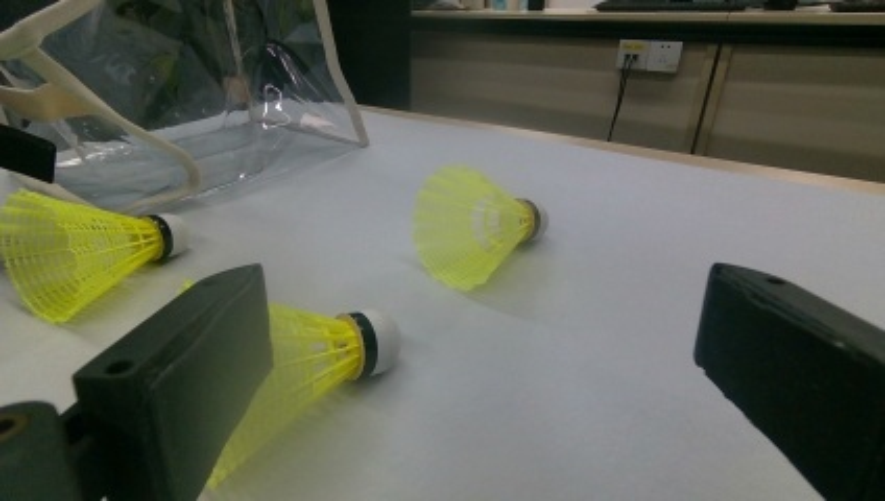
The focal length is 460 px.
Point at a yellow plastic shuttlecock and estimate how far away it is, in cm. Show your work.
Position in the image: (76, 245)
Opposite edges: (79, 310), (97, 209)
Span in pixels = √((97 - 79)² + (310 - 209)²) = 103 px
Actual span ≈ 5.2 cm
Distance = focal length · actual span / span in pixels = 460 · 5.2 / 103 = 23.2 cm
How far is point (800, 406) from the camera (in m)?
0.072
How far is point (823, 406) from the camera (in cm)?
6.8
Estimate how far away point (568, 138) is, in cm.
52.9
